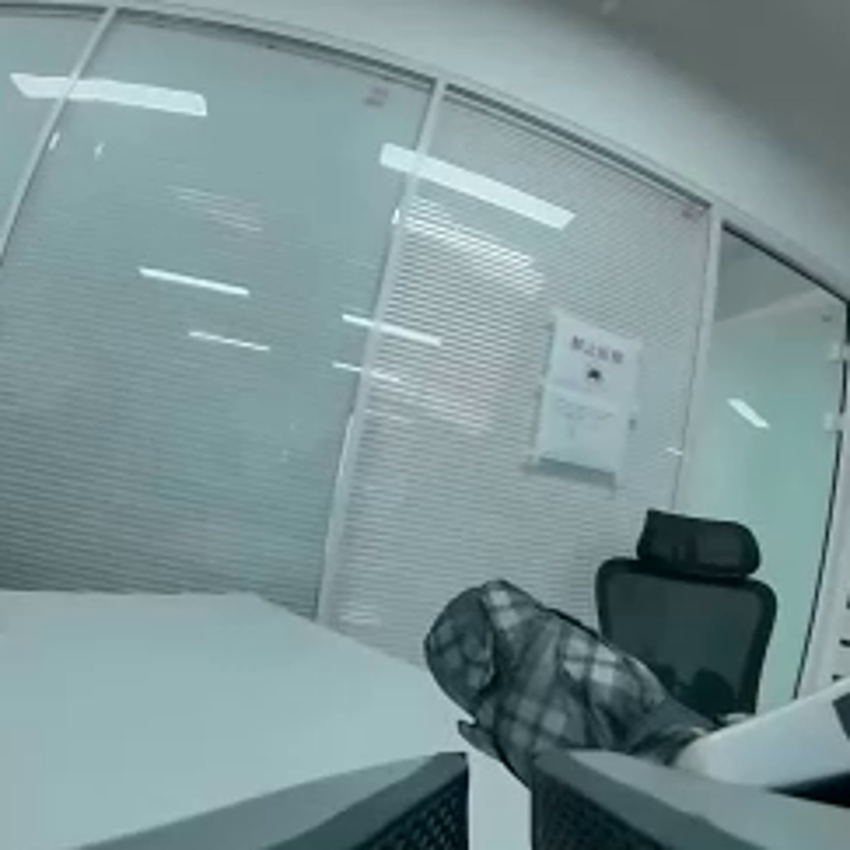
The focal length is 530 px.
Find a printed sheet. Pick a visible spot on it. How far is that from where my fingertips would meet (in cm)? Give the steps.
Where the fingertips would meet: pixel (527, 742), depth ~ 11.0 cm
Printed sheet: pixel (578, 386), depth ~ 157.8 cm
Forward = object depth - fingertip depth = 157.8 - 11.0 = 146.8 cm
Right of the fingertips ~ 26.0 cm
Down from the fingertips ~ -39.9 cm
Straight-line distance = sqrt(forward**2 + right**2 + down**2) = sqrt(146.8**2 + 26.0**2 + (-39.9)**2) = 154.3 cm
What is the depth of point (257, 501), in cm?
129.0
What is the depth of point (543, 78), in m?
1.500
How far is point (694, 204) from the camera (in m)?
1.715
